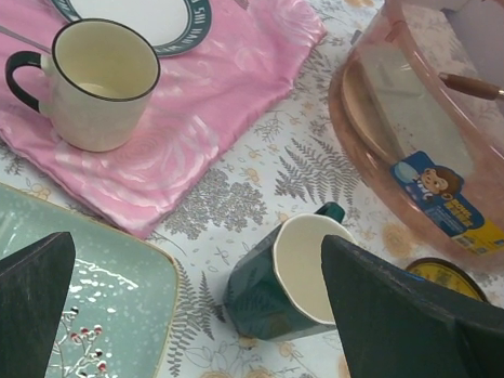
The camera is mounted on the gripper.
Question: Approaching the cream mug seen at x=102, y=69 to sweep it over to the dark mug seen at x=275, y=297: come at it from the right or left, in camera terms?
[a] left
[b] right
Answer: a

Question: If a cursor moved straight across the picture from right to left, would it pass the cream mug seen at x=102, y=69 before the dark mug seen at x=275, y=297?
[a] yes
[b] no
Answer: b

